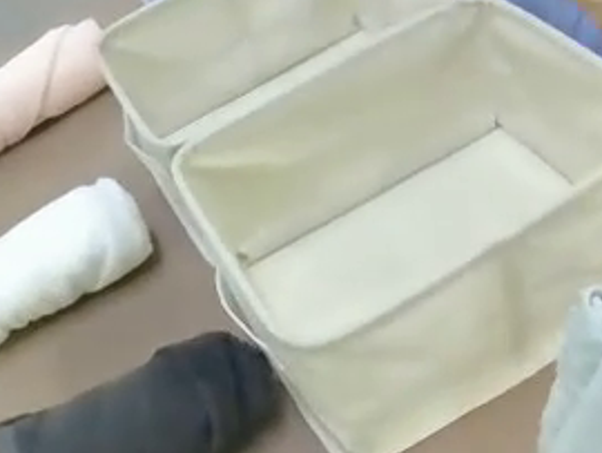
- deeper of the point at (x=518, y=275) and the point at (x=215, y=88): the point at (x=215, y=88)
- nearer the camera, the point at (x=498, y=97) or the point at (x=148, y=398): the point at (x=148, y=398)
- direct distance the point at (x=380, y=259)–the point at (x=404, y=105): 0.12 metres
